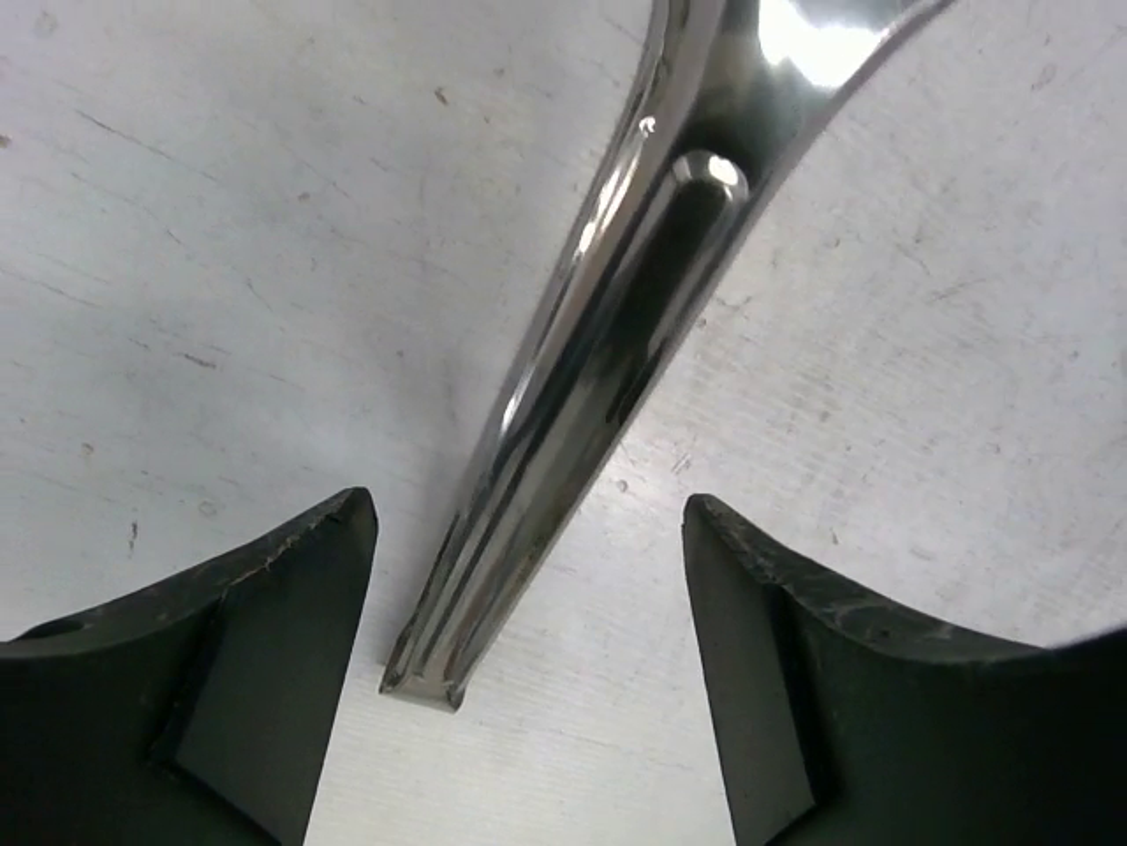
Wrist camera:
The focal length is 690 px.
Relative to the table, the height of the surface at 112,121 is 0 cm.
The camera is 19 cm above the table.
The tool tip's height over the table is 6 cm.
